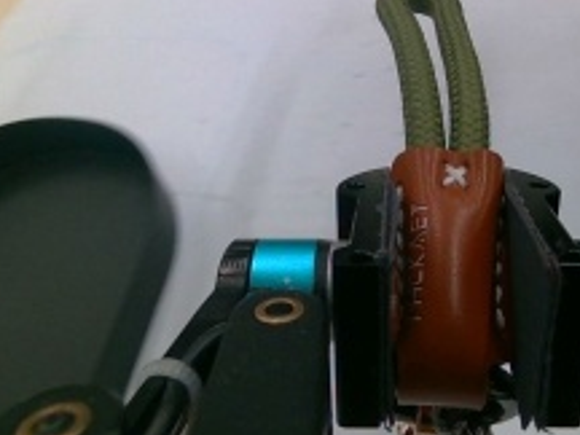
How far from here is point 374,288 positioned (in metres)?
0.07

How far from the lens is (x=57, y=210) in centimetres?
34.8

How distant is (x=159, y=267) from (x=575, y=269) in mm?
250

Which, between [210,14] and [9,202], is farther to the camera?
[210,14]

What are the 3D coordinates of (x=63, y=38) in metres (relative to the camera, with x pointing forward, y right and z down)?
(0.442, -0.160, -0.128)

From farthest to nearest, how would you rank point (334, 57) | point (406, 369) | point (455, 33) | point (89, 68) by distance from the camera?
point (89, 68) > point (334, 57) > point (455, 33) > point (406, 369)

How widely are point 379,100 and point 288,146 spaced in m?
0.06

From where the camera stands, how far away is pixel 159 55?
412 mm

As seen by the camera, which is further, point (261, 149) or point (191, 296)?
point (261, 149)

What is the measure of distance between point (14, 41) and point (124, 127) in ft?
0.46

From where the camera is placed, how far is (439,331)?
0.279 ft

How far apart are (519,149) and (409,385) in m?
0.25

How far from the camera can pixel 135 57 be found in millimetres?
416

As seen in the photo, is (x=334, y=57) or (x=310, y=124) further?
(x=334, y=57)

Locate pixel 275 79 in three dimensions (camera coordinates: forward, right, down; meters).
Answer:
(0.377, -0.008, -0.089)

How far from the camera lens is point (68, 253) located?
0.33 metres

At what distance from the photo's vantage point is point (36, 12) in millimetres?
470

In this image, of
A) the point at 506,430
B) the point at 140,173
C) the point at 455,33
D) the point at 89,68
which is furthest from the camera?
the point at 89,68

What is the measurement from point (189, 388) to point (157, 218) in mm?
232

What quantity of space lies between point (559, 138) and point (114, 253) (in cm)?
24.8

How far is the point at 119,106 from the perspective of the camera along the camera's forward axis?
0.39 metres

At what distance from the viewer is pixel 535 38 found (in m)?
0.35

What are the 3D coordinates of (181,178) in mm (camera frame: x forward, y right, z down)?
(345, -60, -23)
